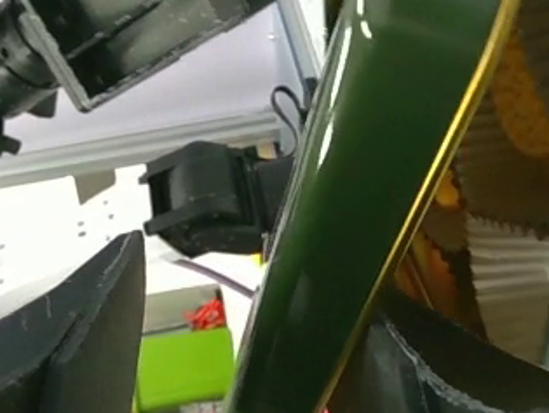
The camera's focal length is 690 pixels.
- Estimate how far from the lens pixel [373, 211] is. Reply in plain English.
- The depth of pixel [373, 211] is 91 mm.
- How far into the scene is pixel [81, 401], counting from the camera? Reply in plain English.
- The distance between the camera and pixel [81, 401] comes out to 88 mm.
- Is pixel [502, 14] located more distant from the camera compared to pixel [7, 307]? True or false?
- false
- depth of pixel [284, 147]
Reply in plain English.
- Pixel [284, 147] is at a depth of 909 mm.
- Could you tell me how far apart pixel [284, 147] and pixel [162, 147] really are? Reply in plain English.
- Pixel [284, 147] and pixel [162, 147] sit about 163 mm from each other.
- Tell me how far into the scene pixel [162, 147] sits, measured from the camera. Reply in plain English.
- Seen from the camera, pixel [162, 147] lies at a depth of 911 mm.
- Any idea how far pixel [75, 161] is from pixel [502, 14]? Reply in plain English.
- In the real scene, pixel [75, 161] and pixel [502, 14] are separated by 877 mm, point to point.
- What's the straight distance from pixel [373, 211] over to pixel [7, 307]? Reply in plain English.
- The direct distance between pixel [373, 211] and pixel [7, 307] works out to 546 mm.
